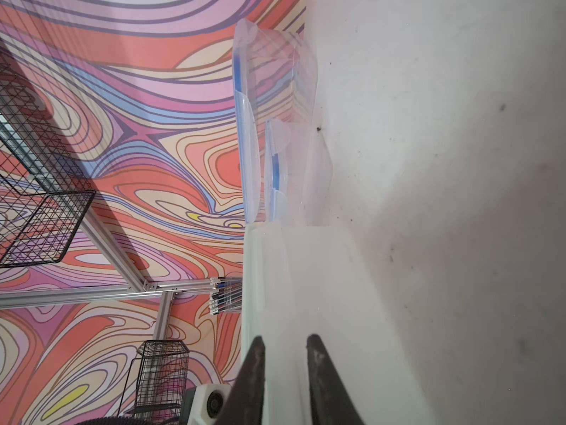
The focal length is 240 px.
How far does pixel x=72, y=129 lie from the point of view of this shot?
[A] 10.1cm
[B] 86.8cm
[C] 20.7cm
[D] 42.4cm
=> [D] 42.4cm
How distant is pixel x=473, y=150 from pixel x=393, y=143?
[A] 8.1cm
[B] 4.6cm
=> [B] 4.6cm
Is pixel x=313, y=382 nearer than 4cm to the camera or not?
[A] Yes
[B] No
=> [B] No
